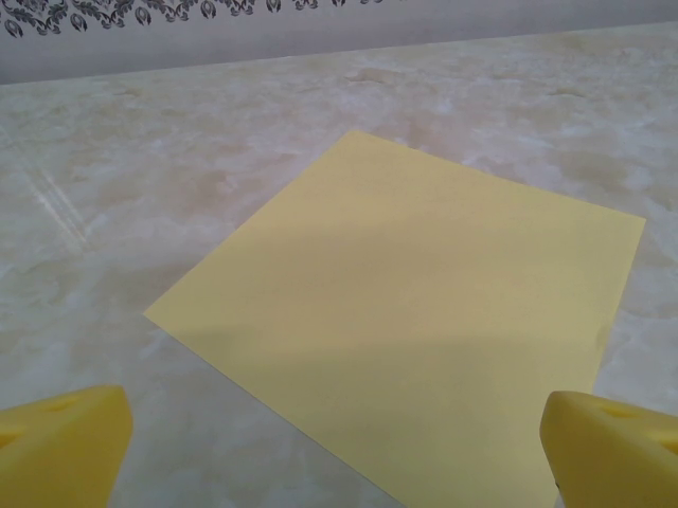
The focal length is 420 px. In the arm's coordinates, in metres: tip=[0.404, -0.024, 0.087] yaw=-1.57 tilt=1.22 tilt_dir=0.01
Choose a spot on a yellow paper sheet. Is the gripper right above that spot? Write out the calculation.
Yellow paper sheet: pixel (408, 298)
Going straight down, the gripper lands at: (337, 499)
Offset right in the image ≈ 0.035 m
Offset up in the image ≈ 0.087 m
Image right, in the arm's axes = (cos(yaw), sin(yaw)) = (cos(-1.57), sin(-1.57)) = (0.001, -1.000)
Image up, in the arm's axes = (-sin(yaw), cos(yaw)) = (1.000, 0.001)
Move = offset right × image right + offset up × image up = 0.035 × (0.001, -1.000) + 0.087 × (1.000, 0.001) = (0.087, -0.035) m
Target = tip + move = (0.404, -0.024) + (0.087, -0.035) = (0.491, -0.059) m
Distance to move = √(0.087² + (-0.035)²) = 0.094 m
Lined up (within 0.02 m)? 0.094 ≥ 0.02, so no
